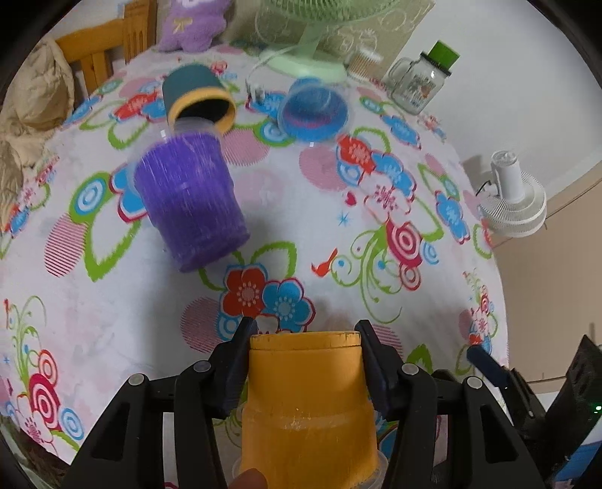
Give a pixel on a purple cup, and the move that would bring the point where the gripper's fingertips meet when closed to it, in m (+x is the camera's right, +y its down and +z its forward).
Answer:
(188, 203), offset (-0.062, -0.067, -0.018)

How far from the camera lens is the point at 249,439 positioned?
0.076 metres

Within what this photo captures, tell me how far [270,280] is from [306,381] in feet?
0.326

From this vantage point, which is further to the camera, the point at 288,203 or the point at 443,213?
the point at 443,213

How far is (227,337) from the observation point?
0.481 ft

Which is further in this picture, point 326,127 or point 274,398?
point 326,127

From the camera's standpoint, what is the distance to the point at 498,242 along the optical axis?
3.097 ft

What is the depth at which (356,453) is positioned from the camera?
0.068 metres

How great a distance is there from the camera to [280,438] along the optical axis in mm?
70

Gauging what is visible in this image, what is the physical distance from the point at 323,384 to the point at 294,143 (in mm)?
231

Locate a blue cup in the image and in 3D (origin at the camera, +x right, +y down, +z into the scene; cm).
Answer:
(314, 109), at (1.4, -19.3, 24.6)

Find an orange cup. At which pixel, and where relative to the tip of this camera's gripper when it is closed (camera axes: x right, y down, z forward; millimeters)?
(307, 399), offset (2, 17, -53)

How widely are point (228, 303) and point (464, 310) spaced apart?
25.8 cm

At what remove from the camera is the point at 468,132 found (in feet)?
1.683

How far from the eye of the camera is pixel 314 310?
17.2cm

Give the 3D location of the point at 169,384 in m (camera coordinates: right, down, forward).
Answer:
(-0.051, 0.046, 0.069)

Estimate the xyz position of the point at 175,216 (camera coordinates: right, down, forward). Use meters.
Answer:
(-0.070, -0.025, 0.112)

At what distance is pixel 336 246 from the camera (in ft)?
0.648

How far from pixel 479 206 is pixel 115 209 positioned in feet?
1.743

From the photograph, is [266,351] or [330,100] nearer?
[266,351]
